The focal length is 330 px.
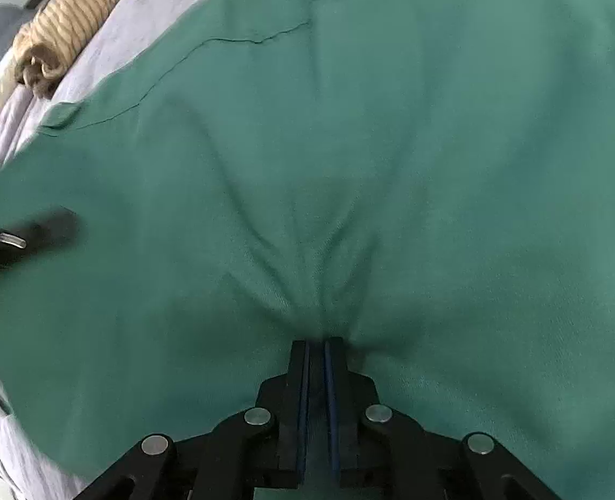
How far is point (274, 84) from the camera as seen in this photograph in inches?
4.69

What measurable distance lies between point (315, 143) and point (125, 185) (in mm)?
109

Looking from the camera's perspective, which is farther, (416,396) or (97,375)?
(97,375)

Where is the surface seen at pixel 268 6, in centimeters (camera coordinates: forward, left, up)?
(13.4, 2.0, 12.5)

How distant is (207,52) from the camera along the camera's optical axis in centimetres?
14.5

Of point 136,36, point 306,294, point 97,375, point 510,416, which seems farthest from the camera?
point 136,36

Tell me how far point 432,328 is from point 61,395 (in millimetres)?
192

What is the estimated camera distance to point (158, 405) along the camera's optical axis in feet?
0.37

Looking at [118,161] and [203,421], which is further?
[118,161]

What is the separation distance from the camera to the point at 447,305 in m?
0.08

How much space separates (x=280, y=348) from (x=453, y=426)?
0.182 ft

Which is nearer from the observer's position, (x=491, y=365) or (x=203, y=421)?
(x=491, y=365)

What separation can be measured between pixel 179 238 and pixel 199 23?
0.14 m

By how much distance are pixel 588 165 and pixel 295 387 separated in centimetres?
10.1

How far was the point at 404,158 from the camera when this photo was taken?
0.09m

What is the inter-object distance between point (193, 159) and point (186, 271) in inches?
1.89

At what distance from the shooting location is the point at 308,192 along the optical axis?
0.332 ft

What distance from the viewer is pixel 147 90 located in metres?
0.17

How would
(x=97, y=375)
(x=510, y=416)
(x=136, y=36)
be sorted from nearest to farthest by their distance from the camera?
(x=510, y=416) < (x=97, y=375) < (x=136, y=36)

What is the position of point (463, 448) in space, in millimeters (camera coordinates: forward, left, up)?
(59, -35, -44)

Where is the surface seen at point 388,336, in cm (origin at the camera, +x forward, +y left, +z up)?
(8.5, -2.2, -2.3)

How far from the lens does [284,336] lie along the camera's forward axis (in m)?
0.10

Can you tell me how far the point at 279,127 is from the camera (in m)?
0.11
